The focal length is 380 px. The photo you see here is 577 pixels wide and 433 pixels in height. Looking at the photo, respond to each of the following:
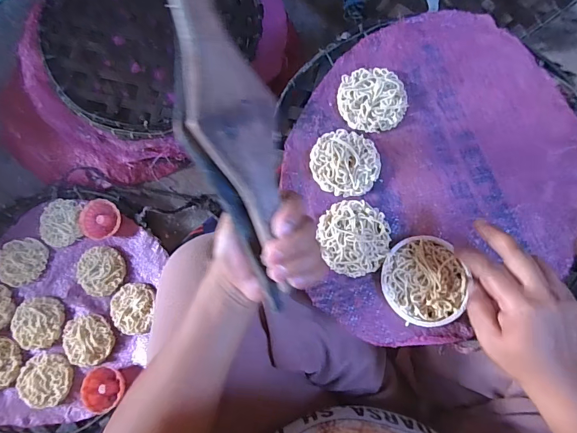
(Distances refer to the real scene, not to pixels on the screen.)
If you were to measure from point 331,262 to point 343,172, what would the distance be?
0.313 feet

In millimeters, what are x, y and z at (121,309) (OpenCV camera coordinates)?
(-252, 141, 579)

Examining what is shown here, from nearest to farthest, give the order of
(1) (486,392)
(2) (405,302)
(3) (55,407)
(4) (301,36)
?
(2) (405,302), (1) (486,392), (3) (55,407), (4) (301,36)

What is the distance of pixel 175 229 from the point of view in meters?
0.630

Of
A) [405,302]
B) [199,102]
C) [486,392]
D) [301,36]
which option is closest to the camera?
[199,102]

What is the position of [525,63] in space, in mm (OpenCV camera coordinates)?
(269, -173, 433)

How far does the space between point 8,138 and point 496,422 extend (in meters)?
0.805

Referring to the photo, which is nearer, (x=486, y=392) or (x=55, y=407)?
(x=486, y=392)

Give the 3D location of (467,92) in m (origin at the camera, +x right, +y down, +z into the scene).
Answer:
(0.202, -0.139, 0.431)

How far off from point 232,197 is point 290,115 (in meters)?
0.179

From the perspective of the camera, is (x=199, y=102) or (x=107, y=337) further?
(x=107, y=337)

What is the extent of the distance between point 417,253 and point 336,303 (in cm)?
9.6

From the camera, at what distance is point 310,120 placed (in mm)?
429

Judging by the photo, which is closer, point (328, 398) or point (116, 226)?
point (328, 398)

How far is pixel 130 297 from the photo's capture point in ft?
1.907

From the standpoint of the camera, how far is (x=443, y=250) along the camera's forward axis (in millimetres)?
390

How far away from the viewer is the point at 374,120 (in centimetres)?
42.4

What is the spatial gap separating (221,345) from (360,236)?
171 millimetres

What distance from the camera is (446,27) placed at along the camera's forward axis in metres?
0.444

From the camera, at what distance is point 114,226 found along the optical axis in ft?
2.018

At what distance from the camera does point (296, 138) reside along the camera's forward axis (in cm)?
42.2

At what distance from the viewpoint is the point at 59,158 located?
65.6 centimetres

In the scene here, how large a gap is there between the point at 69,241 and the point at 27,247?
0.064m
